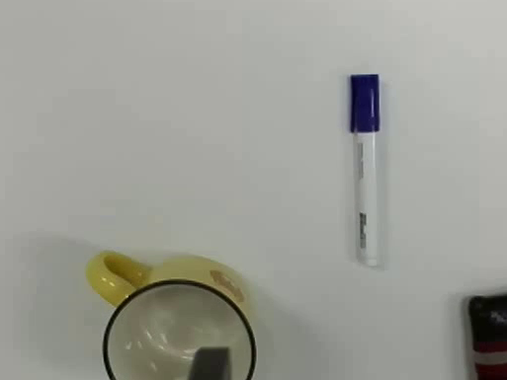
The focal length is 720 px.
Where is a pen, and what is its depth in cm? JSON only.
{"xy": [366, 107], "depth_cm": 48.6}
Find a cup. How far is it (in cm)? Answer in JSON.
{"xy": [177, 299], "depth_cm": 50.5}
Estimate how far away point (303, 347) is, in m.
0.548
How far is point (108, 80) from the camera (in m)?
0.489
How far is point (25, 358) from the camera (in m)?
0.547
